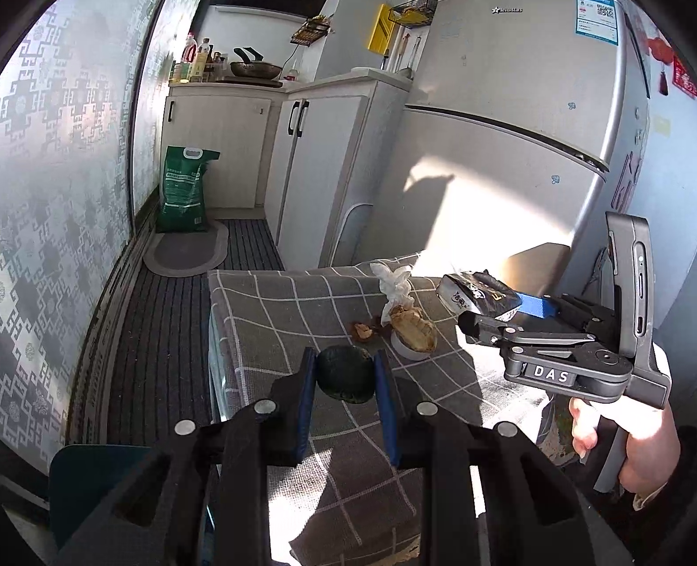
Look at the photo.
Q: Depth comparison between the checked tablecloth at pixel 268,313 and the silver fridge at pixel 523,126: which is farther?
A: silver fridge
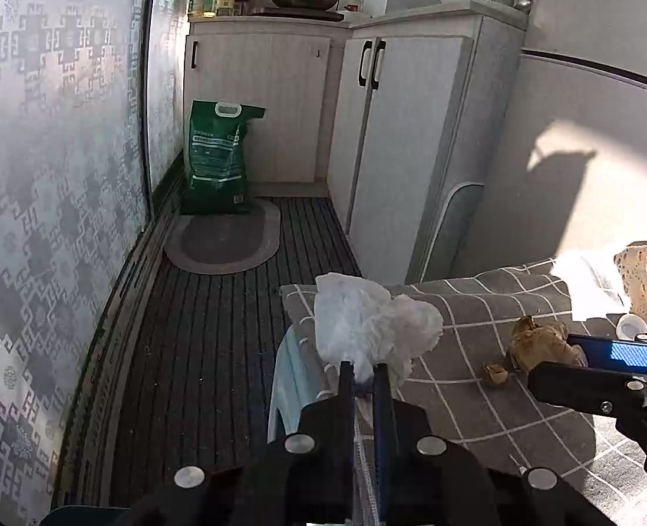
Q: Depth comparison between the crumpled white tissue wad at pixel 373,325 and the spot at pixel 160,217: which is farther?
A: spot at pixel 160,217
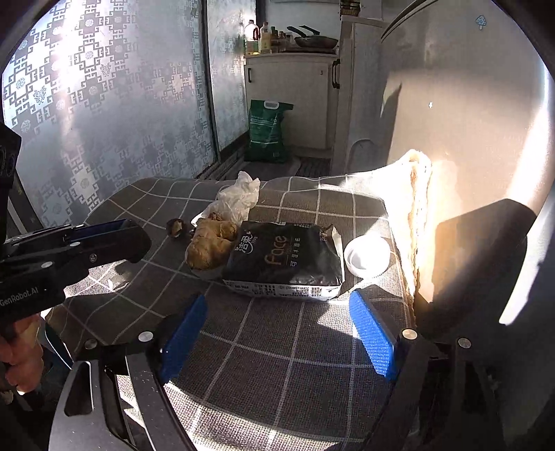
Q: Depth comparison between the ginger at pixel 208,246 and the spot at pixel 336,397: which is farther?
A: ginger at pixel 208,246
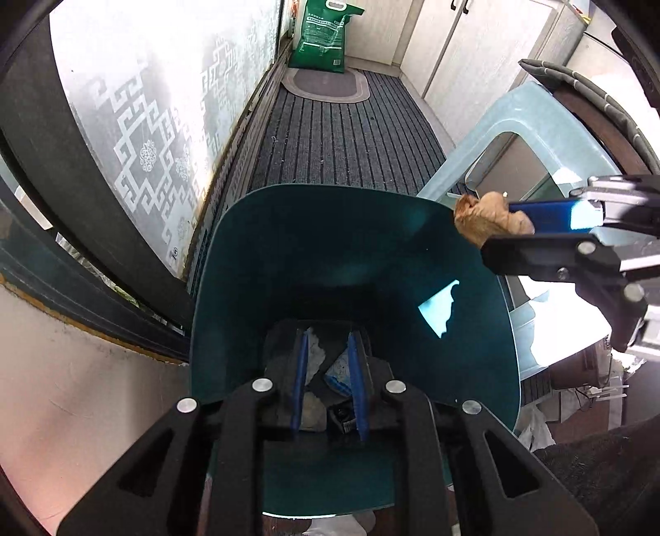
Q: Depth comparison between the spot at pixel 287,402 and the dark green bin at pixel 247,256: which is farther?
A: dark green bin at pixel 247,256
